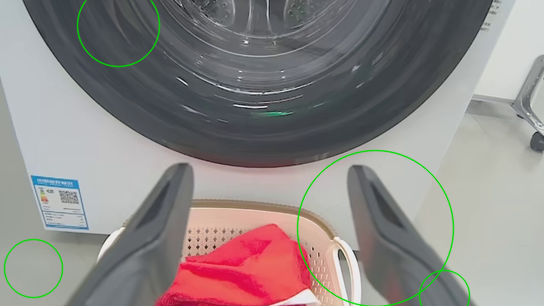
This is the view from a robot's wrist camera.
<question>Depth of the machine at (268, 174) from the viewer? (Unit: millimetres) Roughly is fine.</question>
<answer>556 mm</answer>
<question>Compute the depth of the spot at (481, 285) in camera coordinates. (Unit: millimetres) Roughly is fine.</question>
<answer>636 mm</answer>
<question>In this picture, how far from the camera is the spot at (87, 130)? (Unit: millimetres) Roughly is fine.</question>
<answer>517 mm</answer>
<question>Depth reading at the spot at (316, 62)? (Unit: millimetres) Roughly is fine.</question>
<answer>469 mm</answer>
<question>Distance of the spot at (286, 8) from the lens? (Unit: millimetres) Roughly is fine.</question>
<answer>452 mm</answer>
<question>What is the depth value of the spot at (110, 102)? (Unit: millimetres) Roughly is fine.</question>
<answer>468 mm</answer>
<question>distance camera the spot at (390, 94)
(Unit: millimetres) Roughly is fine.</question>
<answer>436 mm</answer>
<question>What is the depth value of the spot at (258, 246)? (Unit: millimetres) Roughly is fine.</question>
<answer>509 mm</answer>
